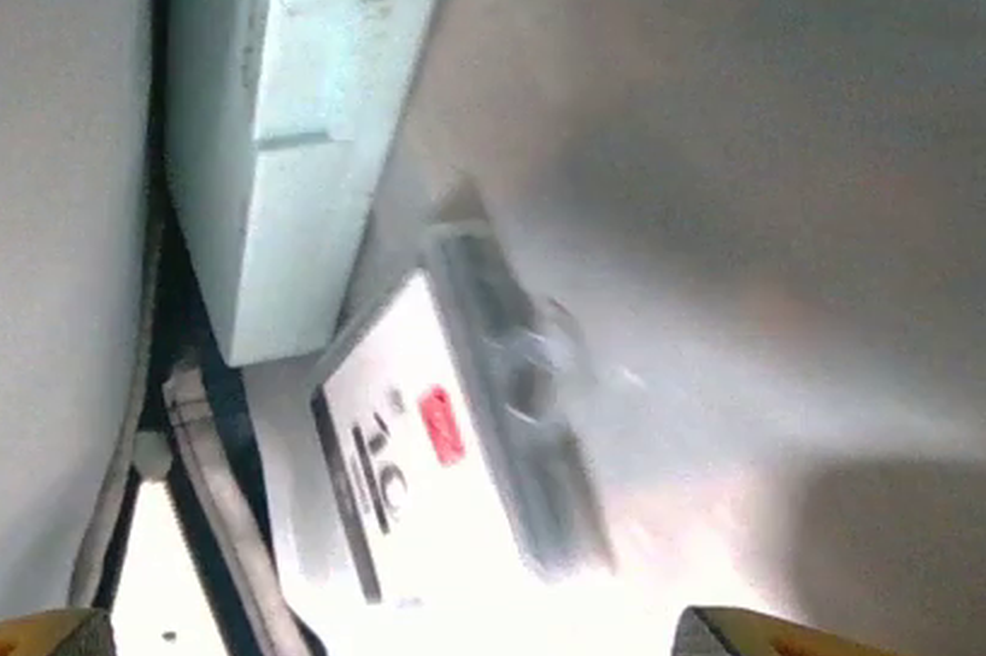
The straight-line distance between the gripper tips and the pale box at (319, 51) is 8.8 cm.
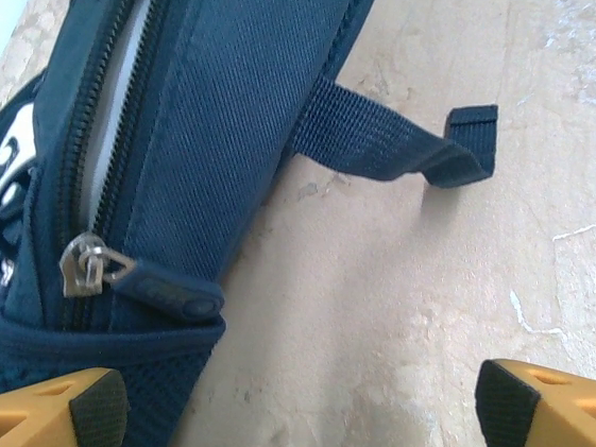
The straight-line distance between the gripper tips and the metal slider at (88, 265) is 6.5 cm.
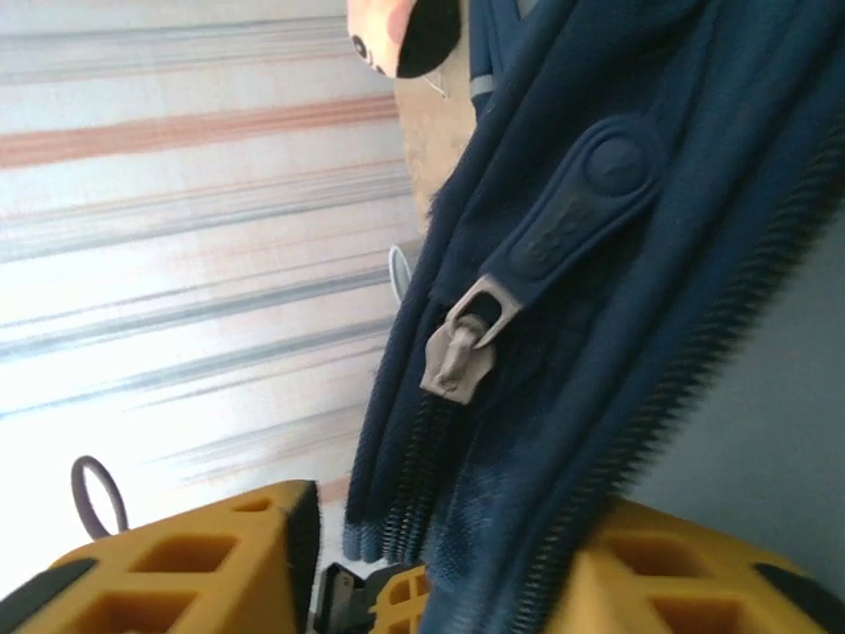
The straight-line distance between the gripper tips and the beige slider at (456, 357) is 3.1 cm.
